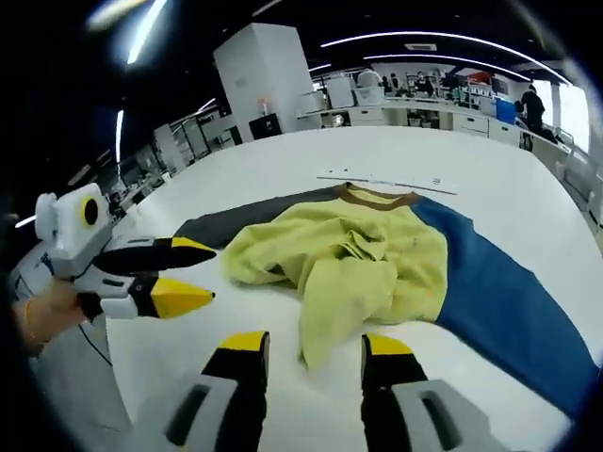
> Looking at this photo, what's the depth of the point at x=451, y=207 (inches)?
approx. 10.1 in
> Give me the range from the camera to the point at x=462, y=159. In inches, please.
approx. 15.0 in
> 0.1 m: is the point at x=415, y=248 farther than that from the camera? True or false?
true
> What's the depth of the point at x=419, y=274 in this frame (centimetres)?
approx. 17.8 cm
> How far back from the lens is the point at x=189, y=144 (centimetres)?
approx. 472.3 cm
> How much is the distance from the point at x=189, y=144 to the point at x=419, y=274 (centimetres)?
approx. 665.0 cm
